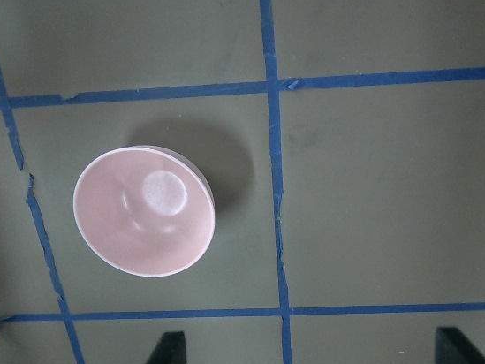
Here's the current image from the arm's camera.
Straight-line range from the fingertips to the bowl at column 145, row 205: 275 millimetres.
